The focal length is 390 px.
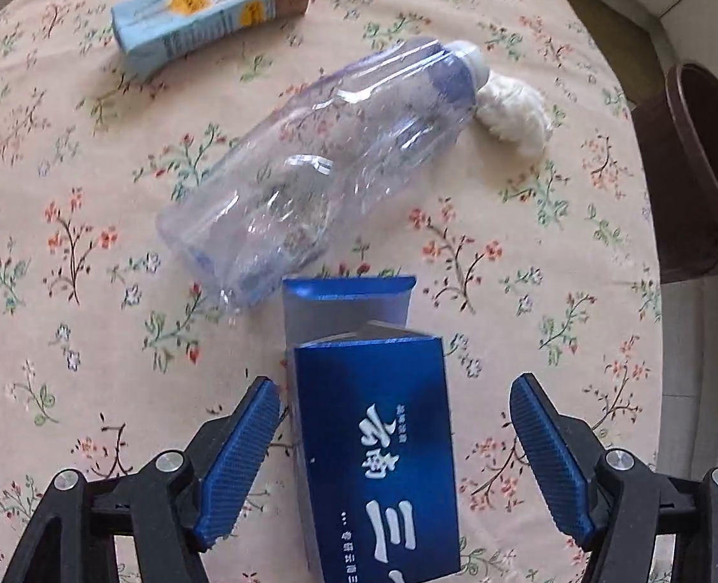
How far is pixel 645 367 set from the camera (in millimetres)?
210

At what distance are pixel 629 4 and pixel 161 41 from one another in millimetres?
1148

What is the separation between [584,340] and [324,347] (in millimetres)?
160

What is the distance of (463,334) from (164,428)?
154 millimetres

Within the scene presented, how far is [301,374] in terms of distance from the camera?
134 mm

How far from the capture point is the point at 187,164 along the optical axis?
0.597 ft

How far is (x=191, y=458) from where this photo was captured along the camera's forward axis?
0.265 ft

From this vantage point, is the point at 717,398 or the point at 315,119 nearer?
the point at 315,119

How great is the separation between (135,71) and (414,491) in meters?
0.254

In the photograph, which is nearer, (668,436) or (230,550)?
(230,550)

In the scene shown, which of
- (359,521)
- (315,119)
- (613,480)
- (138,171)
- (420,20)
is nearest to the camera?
(613,480)

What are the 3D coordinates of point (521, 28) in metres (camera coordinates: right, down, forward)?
(0.126, -0.212, 0.243)

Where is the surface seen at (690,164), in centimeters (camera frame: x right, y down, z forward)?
(28.7, -11.1, 23.7)

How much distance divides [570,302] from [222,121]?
0.222 m

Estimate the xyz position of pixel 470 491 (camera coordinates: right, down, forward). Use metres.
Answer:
(0.055, 0.104, 0.178)

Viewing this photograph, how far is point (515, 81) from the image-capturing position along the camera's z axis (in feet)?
0.657

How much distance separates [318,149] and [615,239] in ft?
0.667

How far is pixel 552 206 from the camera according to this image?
8.50 inches

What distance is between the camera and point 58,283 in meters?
0.159

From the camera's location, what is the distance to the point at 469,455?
18.1cm

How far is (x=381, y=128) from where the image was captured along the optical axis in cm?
16.1

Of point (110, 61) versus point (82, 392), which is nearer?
point (82, 392)

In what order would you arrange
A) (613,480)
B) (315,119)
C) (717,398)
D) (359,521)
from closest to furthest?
(613,480)
(359,521)
(315,119)
(717,398)
